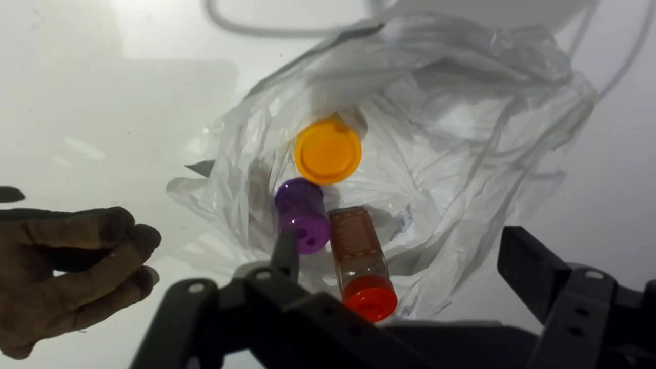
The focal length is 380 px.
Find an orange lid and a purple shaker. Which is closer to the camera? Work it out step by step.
Orange lid: pixel (329, 147), depth: about 27.7 cm
Purple shaker: pixel (299, 195), depth: about 33.2 cm
Compare the depths: 27.7 < 33.2
Closer to the camera: orange lid
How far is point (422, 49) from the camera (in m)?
0.241
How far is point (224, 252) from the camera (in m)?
0.389
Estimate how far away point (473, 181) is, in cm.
36.2
